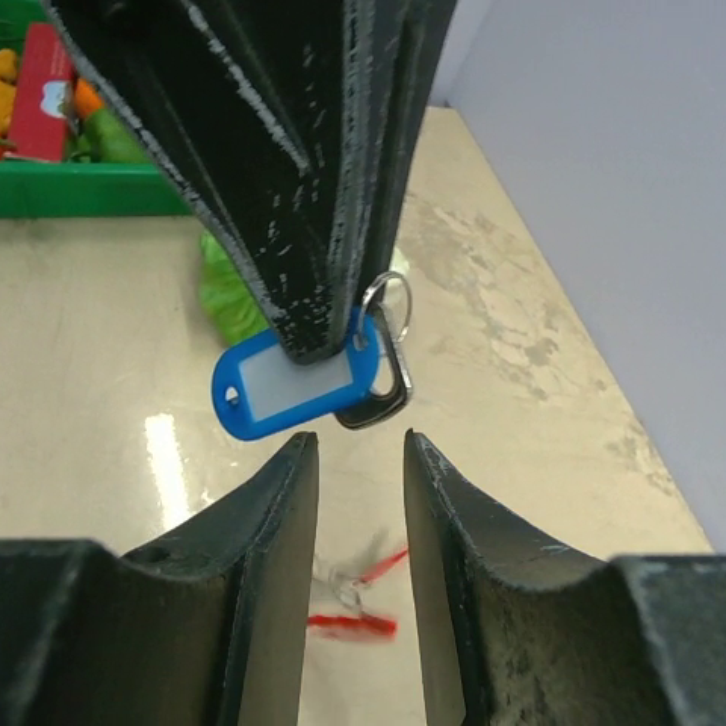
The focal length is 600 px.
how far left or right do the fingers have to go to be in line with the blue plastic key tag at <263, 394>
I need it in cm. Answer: left 2.1 cm
